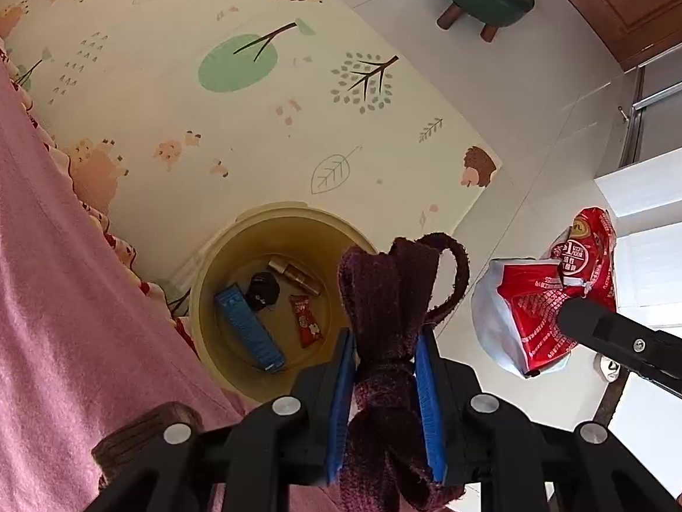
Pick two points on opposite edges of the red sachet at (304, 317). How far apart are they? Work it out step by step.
True size ≈ 10.4 cm
Edge pixels: (299, 295), (312, 344)
Size in pixels = √((312 - 299)² + (344 - 295)²) = 51 px
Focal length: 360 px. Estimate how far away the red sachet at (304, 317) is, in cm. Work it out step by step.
Distance from the camera = focal length × true size / size in pixels = 360 × 10.4 / 51 = 73.4 cm
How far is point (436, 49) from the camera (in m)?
1.017
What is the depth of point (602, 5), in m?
1.493
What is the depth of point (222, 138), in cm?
70.0
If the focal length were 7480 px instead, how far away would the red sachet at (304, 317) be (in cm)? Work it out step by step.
Distance from the camera = focal length × true size / size in pixels = 7480 × 10.4 / 51 = 1525.3 cm
